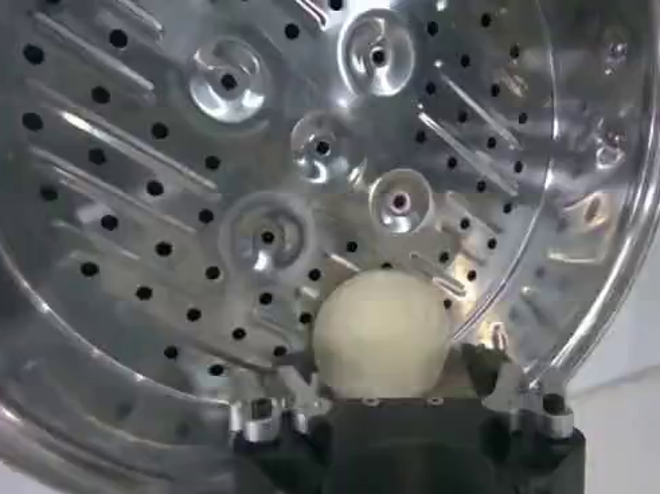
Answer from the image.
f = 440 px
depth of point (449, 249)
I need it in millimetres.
249 millimeters
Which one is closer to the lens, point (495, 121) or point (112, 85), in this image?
Point (112, 85)
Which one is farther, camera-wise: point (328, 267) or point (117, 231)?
Point (328, 267)
